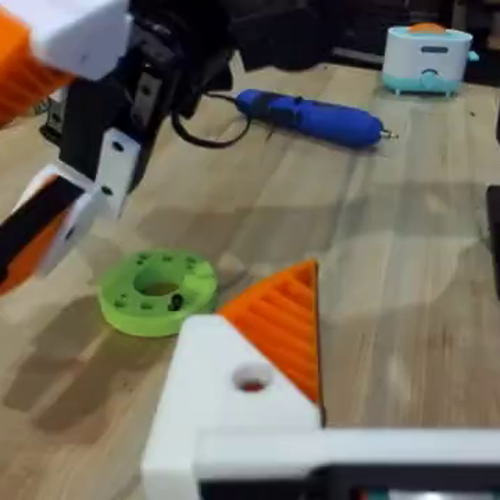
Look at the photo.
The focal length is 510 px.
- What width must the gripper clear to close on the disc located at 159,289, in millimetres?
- 85 millimetres
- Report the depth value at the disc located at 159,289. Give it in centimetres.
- 40.6 centimetres
